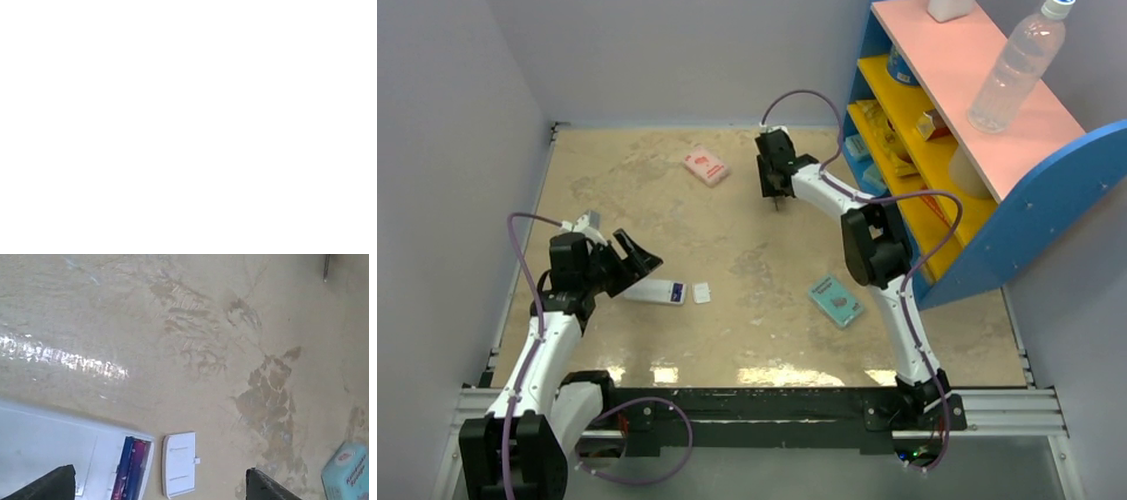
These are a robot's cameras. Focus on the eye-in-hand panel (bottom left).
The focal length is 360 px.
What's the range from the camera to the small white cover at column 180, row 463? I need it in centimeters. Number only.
28.6

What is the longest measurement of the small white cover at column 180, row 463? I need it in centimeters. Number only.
5.0

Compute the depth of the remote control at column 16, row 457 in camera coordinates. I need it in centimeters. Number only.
19.1

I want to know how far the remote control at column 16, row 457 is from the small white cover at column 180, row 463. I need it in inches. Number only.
5.1

